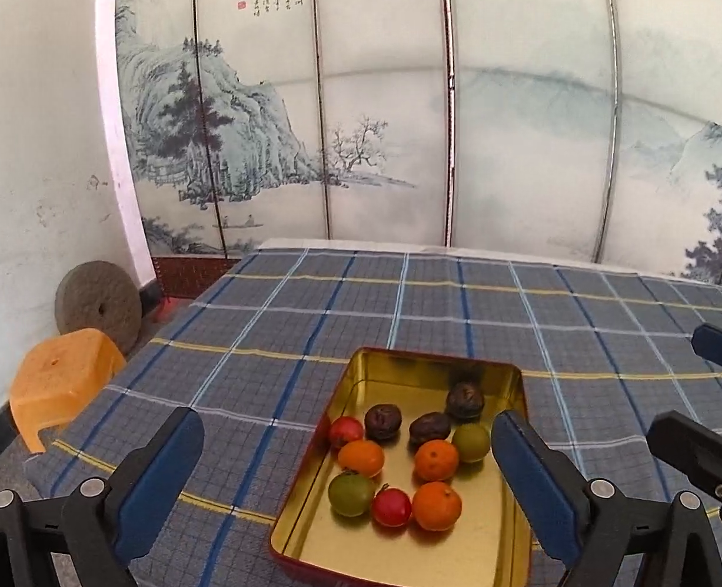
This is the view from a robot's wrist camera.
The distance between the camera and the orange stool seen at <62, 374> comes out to 61.4 centimetres.
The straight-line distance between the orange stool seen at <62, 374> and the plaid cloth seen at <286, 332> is 61.6 centimetres.
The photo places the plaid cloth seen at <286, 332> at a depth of 48.4 centimetres.
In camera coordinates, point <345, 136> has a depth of 113.5 centimetres.
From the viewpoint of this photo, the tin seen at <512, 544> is 21.1 centimetres away.
